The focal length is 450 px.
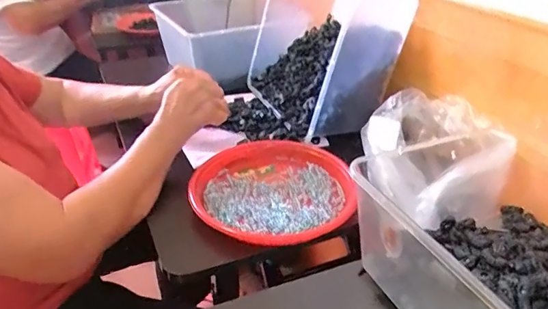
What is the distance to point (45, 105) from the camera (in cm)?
85.9

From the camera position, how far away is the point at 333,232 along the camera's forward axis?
0.61 metres

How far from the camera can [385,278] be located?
19.93 inches

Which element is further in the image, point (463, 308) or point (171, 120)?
point (171, 120)

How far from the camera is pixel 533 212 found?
61.4 cm

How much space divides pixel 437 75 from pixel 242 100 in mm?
398

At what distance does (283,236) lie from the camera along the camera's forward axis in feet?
1.92

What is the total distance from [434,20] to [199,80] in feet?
1.33

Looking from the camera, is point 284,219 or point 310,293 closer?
point 310,293

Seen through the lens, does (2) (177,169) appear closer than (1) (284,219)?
No

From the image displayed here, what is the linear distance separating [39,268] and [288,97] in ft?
1.69

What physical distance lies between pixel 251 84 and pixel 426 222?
55.0 cm

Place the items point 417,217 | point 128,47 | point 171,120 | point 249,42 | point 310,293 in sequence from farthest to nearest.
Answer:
point 128,47 → point 249,42 → point 171,120 → point 417,217 → point 310,293

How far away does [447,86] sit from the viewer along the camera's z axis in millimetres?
797

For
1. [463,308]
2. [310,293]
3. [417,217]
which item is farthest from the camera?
[417,217]

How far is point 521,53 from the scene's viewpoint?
61.2cm

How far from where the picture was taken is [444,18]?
74.4 cm

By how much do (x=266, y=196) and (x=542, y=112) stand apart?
1.299 feet

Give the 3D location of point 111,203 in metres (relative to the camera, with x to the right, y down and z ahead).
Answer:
(-0.215, 0.065, 0.600)

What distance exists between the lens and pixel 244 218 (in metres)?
0.63

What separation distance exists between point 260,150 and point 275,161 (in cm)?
3.2

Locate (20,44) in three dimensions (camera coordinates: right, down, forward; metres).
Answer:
(-0.877, -0.381, 1.562)

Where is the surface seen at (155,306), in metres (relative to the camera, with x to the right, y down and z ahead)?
(-0.209, 0.268, 0.796)
